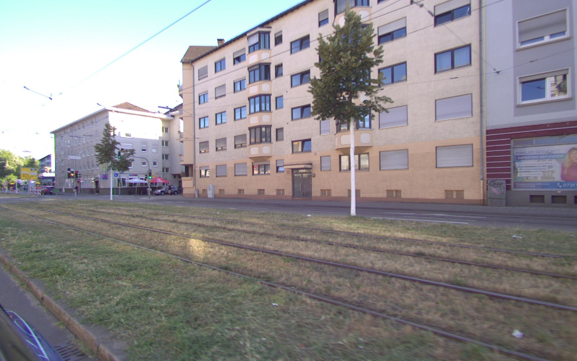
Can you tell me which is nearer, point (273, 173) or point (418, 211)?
point (418, 211)

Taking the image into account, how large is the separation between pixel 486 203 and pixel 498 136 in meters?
3.59

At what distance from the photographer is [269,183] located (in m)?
28.5

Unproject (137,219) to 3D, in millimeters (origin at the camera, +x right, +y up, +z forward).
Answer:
(-7183, -1818, 14770)

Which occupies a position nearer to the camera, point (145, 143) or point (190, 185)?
point (190, 185)

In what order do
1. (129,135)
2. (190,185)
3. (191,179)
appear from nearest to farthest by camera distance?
(190,185)
(191,179)
(129,135)

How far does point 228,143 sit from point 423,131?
64.5 ft

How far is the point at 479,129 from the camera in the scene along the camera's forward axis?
688 inches

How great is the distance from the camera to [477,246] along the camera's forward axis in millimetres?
7184

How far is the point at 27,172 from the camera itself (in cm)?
4691

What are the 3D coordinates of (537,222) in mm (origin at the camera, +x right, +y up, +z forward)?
(9911, -1621, 12690)

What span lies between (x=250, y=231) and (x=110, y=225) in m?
6.46

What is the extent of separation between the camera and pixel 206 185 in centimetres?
3528

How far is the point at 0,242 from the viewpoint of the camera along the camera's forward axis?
8.02 meters

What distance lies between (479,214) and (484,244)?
30.0 ft

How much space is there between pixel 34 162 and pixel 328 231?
6064cm

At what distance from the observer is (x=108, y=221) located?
1446cm

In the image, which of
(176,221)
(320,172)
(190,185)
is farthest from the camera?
(190,185)

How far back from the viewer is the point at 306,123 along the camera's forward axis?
2557cm

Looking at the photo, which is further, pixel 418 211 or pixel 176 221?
pixel 418 211

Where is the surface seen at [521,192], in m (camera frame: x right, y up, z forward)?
(11.95, -0.60, 16.36)

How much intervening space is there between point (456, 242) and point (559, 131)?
40.2ft

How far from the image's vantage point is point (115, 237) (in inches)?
376
